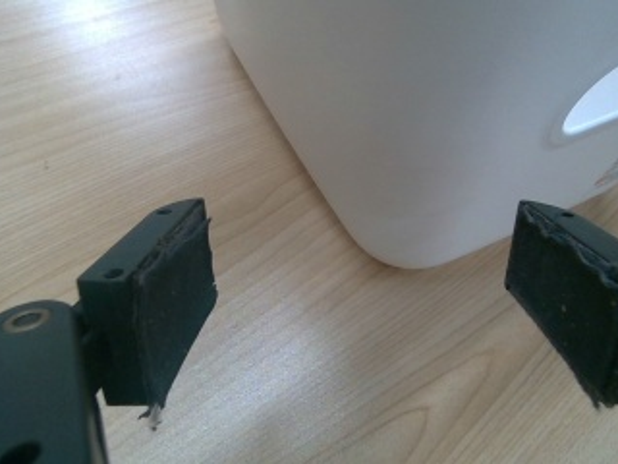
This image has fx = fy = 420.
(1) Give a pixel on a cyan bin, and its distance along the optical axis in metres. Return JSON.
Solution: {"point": null, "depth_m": null}
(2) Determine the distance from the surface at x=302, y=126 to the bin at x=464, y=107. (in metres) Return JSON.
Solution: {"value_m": 0.099}
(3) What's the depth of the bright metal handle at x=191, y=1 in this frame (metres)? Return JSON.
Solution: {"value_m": null}
